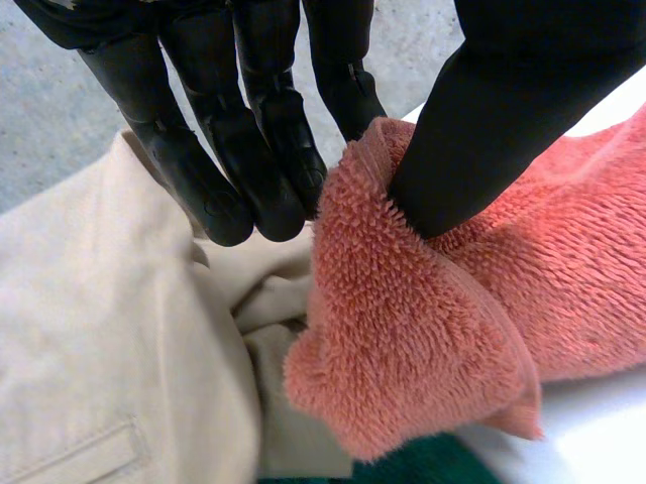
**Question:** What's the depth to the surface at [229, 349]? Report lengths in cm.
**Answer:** In this image, the depth of the surface at [229, 349] is roughly 15.9 centimeters.

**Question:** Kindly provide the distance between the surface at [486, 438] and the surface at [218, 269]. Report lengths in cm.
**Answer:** A string stretched from the surface at [486, 438] to the surface at [218, 269] would measure 13.9 centimeters.

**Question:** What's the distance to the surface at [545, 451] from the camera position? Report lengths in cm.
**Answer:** From the viewpoint of this photo, the surface at [545, 451] is 14.9 centimeters away.

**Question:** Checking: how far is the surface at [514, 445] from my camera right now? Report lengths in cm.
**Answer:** The z-distance from the camera to the surface at [514, 445] is 15.2 centimeters.

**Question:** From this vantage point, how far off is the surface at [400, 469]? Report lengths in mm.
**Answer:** The estimated depth of the surface at [400, 469] from the camera is 150 millimeters.

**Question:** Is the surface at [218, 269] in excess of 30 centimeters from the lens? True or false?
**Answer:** False.

